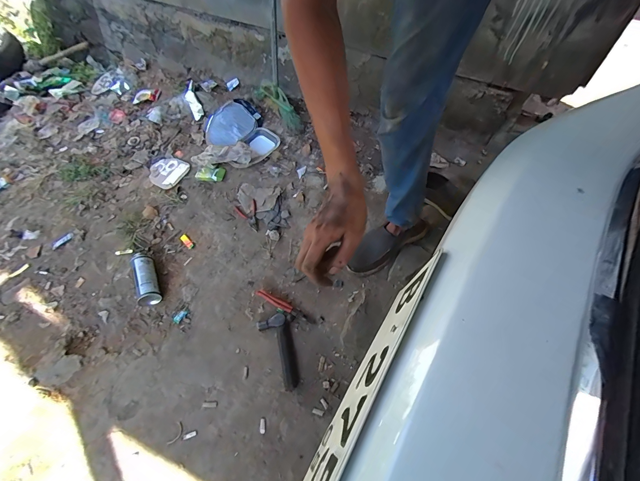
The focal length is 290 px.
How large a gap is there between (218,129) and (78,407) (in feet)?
3.493

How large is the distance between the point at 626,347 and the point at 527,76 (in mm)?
1029

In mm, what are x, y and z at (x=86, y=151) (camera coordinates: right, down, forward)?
(-1099, -416, 1375)

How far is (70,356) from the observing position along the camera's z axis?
0.832 meters

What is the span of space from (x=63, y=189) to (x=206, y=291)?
867 mm

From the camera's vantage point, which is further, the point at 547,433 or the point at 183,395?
the point at 183,395

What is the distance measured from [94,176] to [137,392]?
3.181 feet

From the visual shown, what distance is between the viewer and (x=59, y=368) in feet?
2.671

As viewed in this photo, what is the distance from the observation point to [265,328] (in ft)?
2.820

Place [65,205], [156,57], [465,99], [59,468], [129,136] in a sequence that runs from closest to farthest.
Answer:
[59,468] < [465,99] < [65,205] < [129,136] < [156,57]

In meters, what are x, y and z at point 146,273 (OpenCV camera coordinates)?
(-0.560, 0.107, 0.946)

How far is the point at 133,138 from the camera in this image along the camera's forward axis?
136.3 cm

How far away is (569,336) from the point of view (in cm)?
18.9

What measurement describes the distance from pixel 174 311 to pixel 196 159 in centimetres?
64.5

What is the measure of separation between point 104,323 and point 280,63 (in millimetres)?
1172

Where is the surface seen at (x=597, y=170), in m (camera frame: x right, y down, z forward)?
(0.251, -0.063, 0.264)

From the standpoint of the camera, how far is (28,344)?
34.89 inches

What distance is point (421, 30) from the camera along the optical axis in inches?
18.70

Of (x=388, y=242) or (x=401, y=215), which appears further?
(x=388, y=242)

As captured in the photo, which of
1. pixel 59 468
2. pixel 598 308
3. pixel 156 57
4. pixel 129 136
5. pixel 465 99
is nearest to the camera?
pixel 598 308

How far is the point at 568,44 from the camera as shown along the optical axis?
0.806 m

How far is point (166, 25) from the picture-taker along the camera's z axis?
4.807ft

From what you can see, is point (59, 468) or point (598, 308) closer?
point (598, 308)
